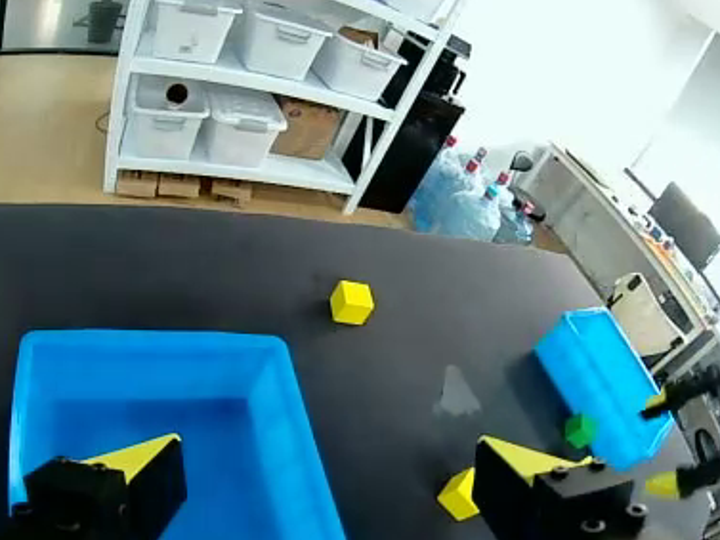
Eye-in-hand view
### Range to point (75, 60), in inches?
78.5 in

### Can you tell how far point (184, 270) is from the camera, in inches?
13.6 in

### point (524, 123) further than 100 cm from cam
yes

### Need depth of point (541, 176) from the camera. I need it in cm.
325.4 cm

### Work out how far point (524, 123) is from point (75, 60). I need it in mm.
3222 mm

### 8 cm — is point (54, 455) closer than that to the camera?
no

